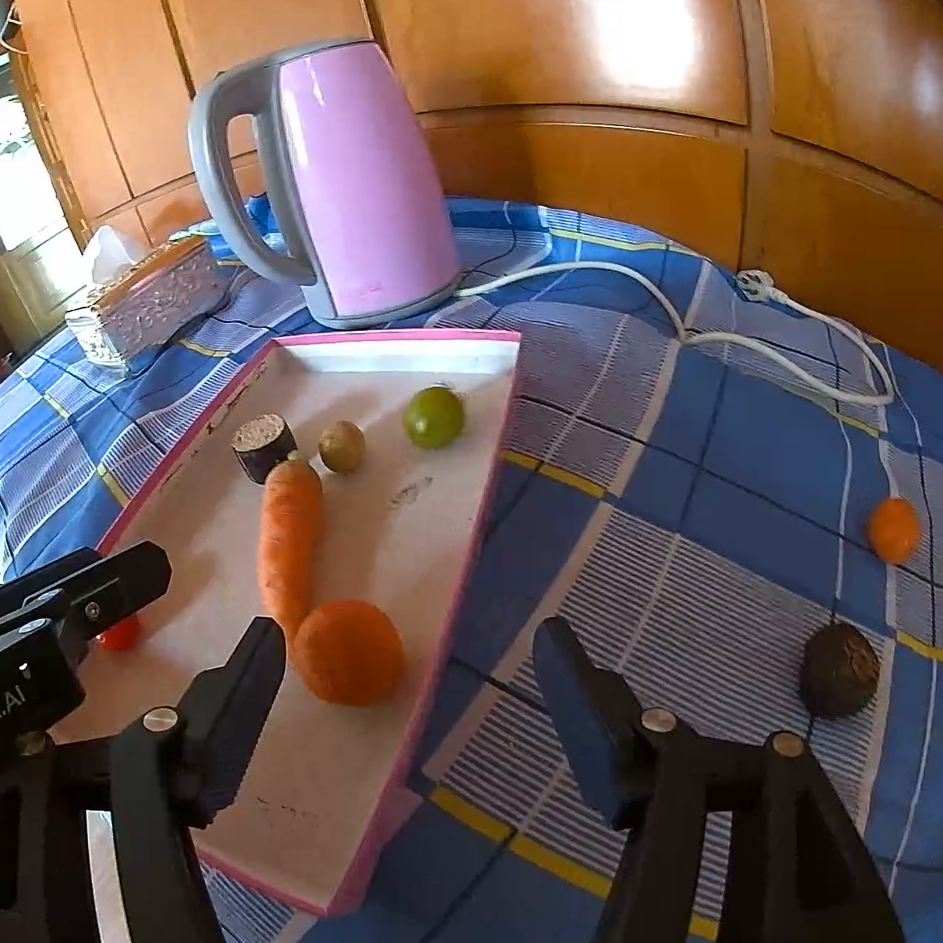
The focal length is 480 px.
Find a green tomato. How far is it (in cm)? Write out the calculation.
Location: (433, 413)
Endpoints: (427, 387), (441, 447)
Apparent size = √((441 - 427)² + (447 - 387)²) = 62 px
True size ≈ 3.2 cm
Depth = focal length · true size / apparent size = 480 · 3.2 / 62 = 24.8 cm
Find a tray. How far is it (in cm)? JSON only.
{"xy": [303, 832], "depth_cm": 13.7}
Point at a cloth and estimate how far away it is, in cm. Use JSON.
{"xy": [680, 501], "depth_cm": 21.0}
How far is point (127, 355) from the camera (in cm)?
43.1
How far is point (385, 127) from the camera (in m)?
0.27
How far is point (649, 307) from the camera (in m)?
0.33
